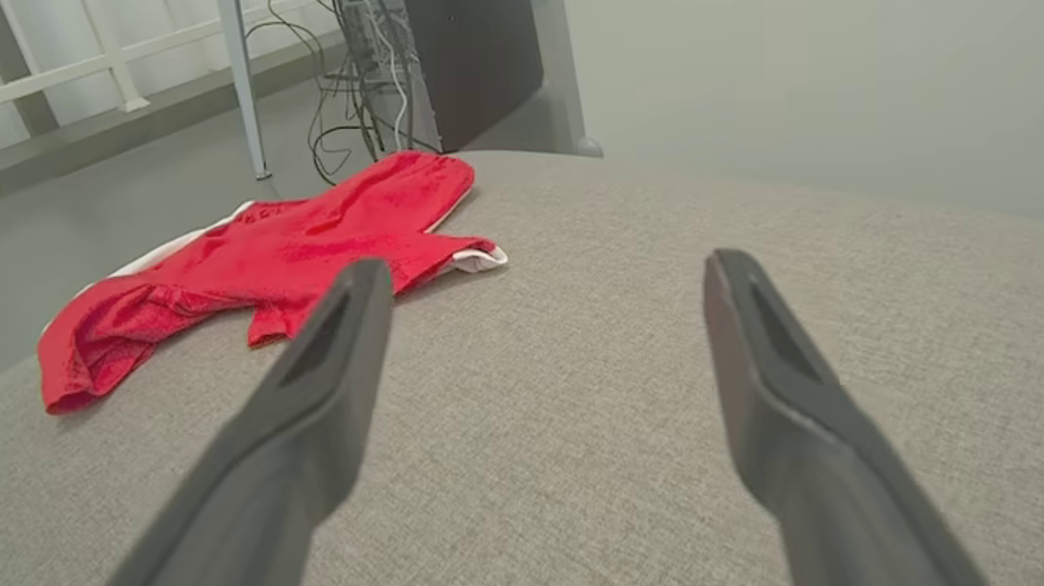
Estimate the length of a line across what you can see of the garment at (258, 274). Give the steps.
True size ~ 24.4 cm
Edges: (38, 349), (457, 208)
Apparent size = sqrt((457 - 38)**2 + (349 - 208)**2) = 442 px
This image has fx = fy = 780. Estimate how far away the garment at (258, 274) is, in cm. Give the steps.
Depth = focal length * true size / apparent size = 780 * 24.4 / 442 = 43.1 cm
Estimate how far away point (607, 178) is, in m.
0.547
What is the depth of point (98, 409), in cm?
39.3
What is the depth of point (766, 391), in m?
0.081
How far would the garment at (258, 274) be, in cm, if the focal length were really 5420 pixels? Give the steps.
Depth = focal length * true size / apparent size = 5420 * 24.4 / 442 = 299.2 cm
